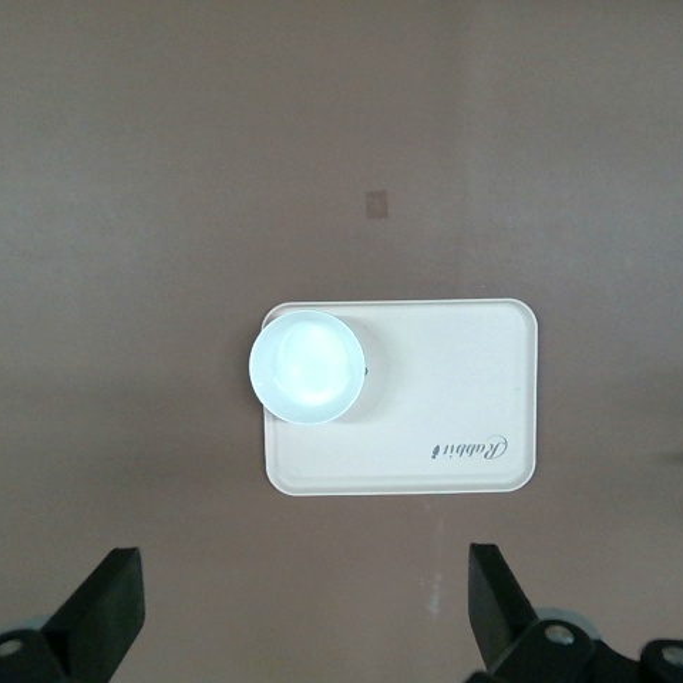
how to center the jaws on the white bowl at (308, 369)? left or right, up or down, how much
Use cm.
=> Centering the claw on the white bowl at (308, 369) means moving it 2.9 cm left and 0.0 cm up.
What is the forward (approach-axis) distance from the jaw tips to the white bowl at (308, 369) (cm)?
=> Depth-wise, along the approach, the white bowl at (308, 369) lies in front of the fingers by 43.9 cm.
